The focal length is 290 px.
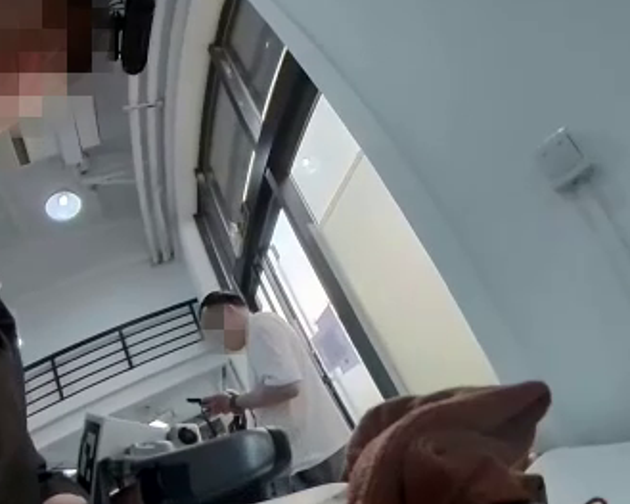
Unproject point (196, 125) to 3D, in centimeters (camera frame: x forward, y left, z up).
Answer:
(352.1, 140.7, 150.9)

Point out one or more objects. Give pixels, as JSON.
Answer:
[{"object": "cloth", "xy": [433, 489]}]

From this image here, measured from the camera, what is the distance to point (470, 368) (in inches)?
36.89

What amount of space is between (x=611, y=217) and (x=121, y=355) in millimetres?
4962

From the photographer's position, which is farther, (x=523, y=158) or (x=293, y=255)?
(x=293, y=255)

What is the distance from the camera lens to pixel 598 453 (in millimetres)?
255

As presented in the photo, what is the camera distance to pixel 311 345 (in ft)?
6.668

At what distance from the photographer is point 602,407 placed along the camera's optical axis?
1.049 ft

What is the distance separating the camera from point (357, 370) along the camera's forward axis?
1593 mm

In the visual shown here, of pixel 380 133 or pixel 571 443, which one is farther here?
pixel 380 133

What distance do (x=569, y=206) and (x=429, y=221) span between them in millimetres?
310

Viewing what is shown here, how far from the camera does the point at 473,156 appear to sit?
1.830ft

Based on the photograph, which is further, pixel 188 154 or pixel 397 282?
pixel 188 154

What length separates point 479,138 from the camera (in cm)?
54.1

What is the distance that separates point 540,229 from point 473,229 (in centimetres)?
14.6

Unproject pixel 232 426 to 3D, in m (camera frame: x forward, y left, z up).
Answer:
(3.018, 1.062, -1.941)

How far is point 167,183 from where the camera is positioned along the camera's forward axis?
4030mm

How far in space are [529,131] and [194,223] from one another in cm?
452.7
